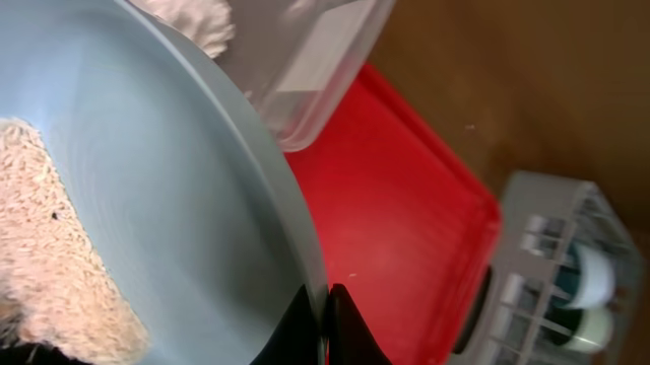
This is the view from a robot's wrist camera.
Input: Please determine how far apart the spot at pixel [586, 35] and the spot at pixel [367, 178] are. (Unit: centimetres) Just the number.
Output: 39.1
Input: Give me the direct distance from the spot at pixel [591, 158] to the spot at pixel [367, 303]. (Unit: centimetres) Just the number.
Output: 64.1
Input: Which one is more distant from the lens: the spot at pixel [351, 141] or the spot at pixel [591, 158]?
Output: spot at pixel [591, 158]
Input: Let me know the depth of the spot at pixel [557, 106]. (Unit: centimetres) Just the number.
Output: 60.3
